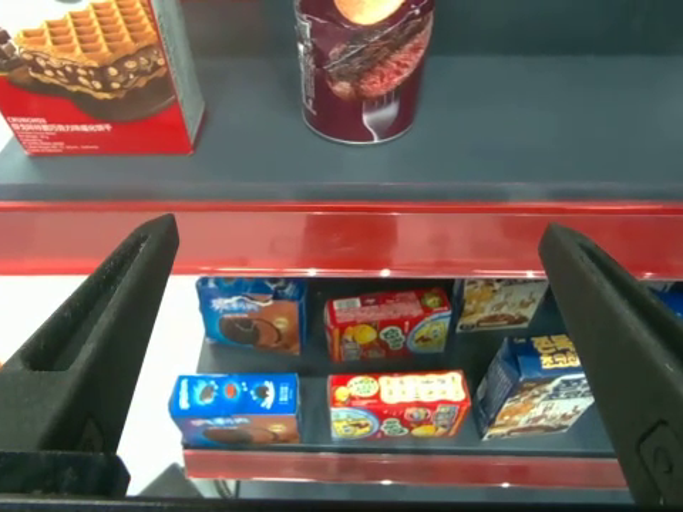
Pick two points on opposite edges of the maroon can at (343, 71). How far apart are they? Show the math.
Real size ≈ 6.1 cm
Endpoints: (300, 71), (421, 71)
Apparent size = 421 − 300 = 121 px
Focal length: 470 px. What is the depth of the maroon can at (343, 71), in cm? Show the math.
Depth = focal length × real size ÷ apparent size = 470 × 6.1 ÷ 121 = 23.7 cm
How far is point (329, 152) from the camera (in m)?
0.25
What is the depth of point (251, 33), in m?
0.33
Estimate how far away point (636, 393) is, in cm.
8.6
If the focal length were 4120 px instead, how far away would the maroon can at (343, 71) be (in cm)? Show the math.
Depth = focal length × real size ÷ apparent size = 4120 × 6.1 ÷ 121 = 207.7 cm
